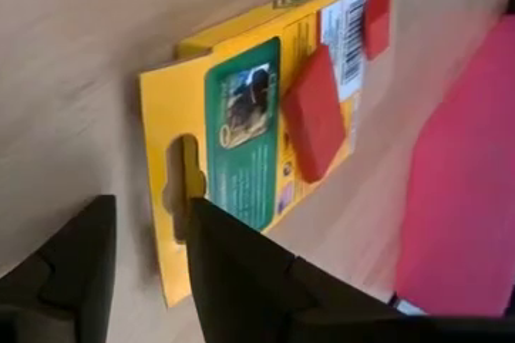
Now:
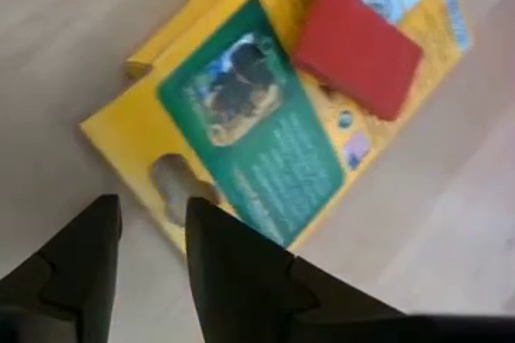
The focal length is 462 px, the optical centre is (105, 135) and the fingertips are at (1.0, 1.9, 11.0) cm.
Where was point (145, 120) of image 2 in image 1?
[188, 94]
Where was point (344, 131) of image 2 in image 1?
[284, 178]
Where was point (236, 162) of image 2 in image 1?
[225, 167]
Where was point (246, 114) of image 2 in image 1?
[245, 128]
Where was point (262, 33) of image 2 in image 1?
[273, 68]
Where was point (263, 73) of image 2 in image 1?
[264, 100]
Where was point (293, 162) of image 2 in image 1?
[253, 187]
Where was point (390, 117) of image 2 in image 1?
[314, 178]
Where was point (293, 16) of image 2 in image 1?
[292, 66]
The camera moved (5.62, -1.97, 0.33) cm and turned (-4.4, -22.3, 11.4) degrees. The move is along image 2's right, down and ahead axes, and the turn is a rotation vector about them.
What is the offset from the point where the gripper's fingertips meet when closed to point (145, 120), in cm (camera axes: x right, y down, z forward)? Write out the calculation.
Match in image 1: (188, 94)
Lens distortion: small
With the camera's turn undone = (188, 94) rotated by (4.4, 22.3, -11.4) degrees = (384, 9)
Disparity in x = 384 − 145 = 239 px
Pixels from centre = 384 − 105 = 279 px
Depth = (focal length × move right − pixels from centre × move ahead) ÷ disparity = (462 × 5.62 − 279 × 0.33) ÷ 239 = (2596.44 − 92.07) ÷ 239 = 2504.37 ÷ 239 = 10.5 cm
Right of the camera = (x − centre x) × depth ÷ focal length = (145 − 105) × 10.5 ÷ 462 = 0.9 cm
Down from the camera = (y − centre y) × depth ÷ focal length = (120 − 135) × 10.5 ÷ 462 = -0.3 cm
Offset = (right, down, depth) − fingertips = (0.9, -0.3, 10.5) − (1.0, 1.9, 11.0) = (-0.1, -2.2, -0.5) cm
Between the fingers? no
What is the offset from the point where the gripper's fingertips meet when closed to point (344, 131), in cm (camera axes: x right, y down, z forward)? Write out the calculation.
Match in image 1: (284, 178)
Lens distortion: small
With the camera's turn undone = (284, 178) rotated by (4.4, 22.3, -11.4) degrees = (545, 81)
Disparity in x = 545 − 344 = 201 px
Pixels from centre = 545 − 105 = 440 px
Depth = (focal length × move right − pixels from centre × move ahead) ÷ disparity = (462 × 5.62 − 440 × 0.33) ÷ 201 = (2596.44 − 145.2) ÷ 201 = 2451.24 ÷ 201 = 12.2 cm
Right of the camera = (x − centre x) × depth ÷ focal length = (344 − 105) × 12.2 ÷ 462 = 6.3 cm
Down from the camera = (y − centre y) × depth ÷ focal length = (131 − 135) × 12.2 ÷ 462 = -0.1 cm
Offset = (right, down, depth) − fingertips = (6.3, -0.1, 12.2) − (1.0, 1.9, 11.0) = (5.3, -2.0, 1.2) cm
Between the fingers? no
